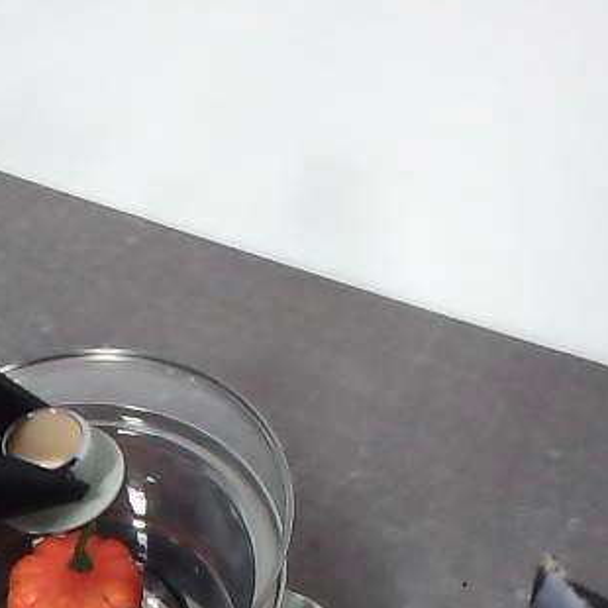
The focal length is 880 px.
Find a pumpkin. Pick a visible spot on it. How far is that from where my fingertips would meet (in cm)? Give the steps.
Where the fingertips would meet: pixel (224, 589), depth ≈ 13.4 cm
Pumpkin: pixel (77, 589), depth ≈ 48.9 cm
Ahead = object depth - fingertip depth = 48.9 - 13.4 = 35.5 cm
Right of the fingertips ≈ -8.2 cm
Down from the fingertips ≈ 6.9 cm
Distance = √(ahead² + right² + down²) = √(35.5² + (-8.2)² + 6.9²) = 37.1 cm
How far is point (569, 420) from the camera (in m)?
0.748
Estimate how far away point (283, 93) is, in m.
0.793
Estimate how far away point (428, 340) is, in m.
0.819
